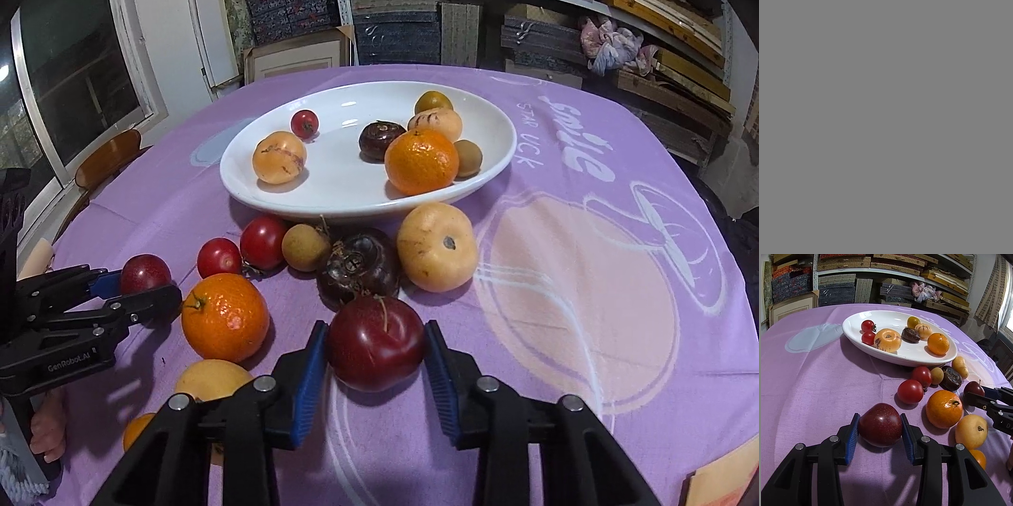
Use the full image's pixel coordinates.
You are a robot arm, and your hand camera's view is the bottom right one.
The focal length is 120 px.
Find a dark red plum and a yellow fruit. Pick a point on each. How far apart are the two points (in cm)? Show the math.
Dark red plum: pixel (880, 425), depth ~ 9.4 cm
Yellow fruit: pixel (971, 431), depth ~ 9.5 cm
Difference across the image ~ 10.0 cm
Depth difference = 9.5 - 9.4 = 0.1 cm
Distance = sqrt(difference across the image**2 + depth difference**2) = sqrt(10.0**2 + 0.1**2) = 10.0 cm
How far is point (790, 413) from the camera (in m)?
0.115
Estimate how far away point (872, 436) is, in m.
0.093
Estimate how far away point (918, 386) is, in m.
0.137
